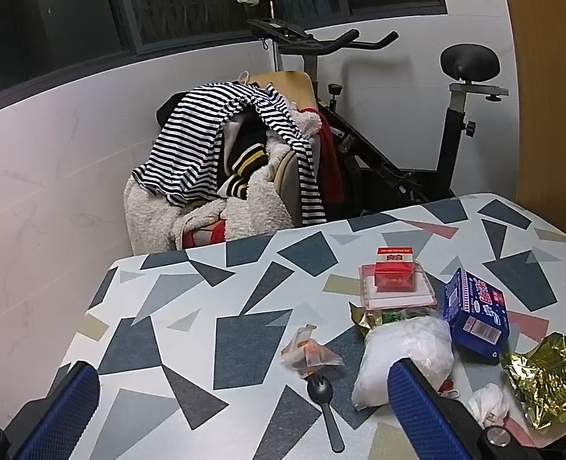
From the camera's point of view, which is nearer: the crumpled white tissue at [491, 402] or the black plastic spoon at [326, 411]? -> The crumpled white tissue
Quick one: depth of the patterned table at [185, 315]? -> 55.4 cm
From where the camera is, is the surface at [25, 182] the more distant one compared to the exercise bike at [445, 148]? (Y/N) -> N
I need to know which is nearer the camera, the surface at [469, 139] or the clothes-piled chair at [231, 165]. -> The clothes-piled chair at [231, 165]
